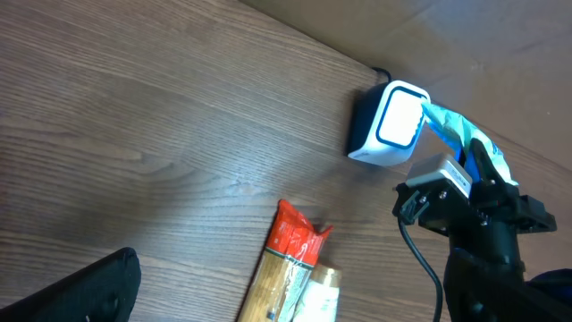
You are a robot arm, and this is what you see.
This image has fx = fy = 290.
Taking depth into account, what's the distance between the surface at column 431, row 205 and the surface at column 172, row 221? 0.309 m
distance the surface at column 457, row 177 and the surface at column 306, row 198 0.234 m
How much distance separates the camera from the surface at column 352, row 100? 0.495 m
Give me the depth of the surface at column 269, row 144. 0.436 m
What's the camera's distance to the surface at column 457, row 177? 0.261 m
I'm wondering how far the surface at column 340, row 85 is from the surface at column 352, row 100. 0.034 m
